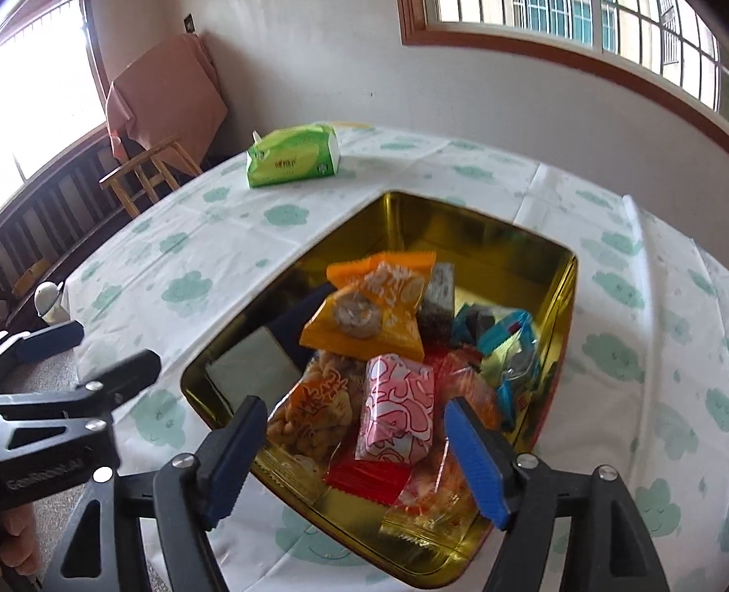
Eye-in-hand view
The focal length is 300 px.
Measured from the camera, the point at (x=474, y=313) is 19.0 centimeters away.
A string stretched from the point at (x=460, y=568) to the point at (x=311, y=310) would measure 16.1 centimeters.
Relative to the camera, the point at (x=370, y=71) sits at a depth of 110.2 centimeters.
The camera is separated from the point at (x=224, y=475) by 6.7 centimeters.
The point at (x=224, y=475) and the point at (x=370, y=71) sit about 149.5 centimeters from each other.
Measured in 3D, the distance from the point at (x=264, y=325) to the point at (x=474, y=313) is 13.8 centimeters.
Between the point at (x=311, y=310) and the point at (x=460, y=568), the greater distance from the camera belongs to the point at (x=311, y=310).
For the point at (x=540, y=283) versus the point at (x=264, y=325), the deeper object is the point at (x=540, y=283).
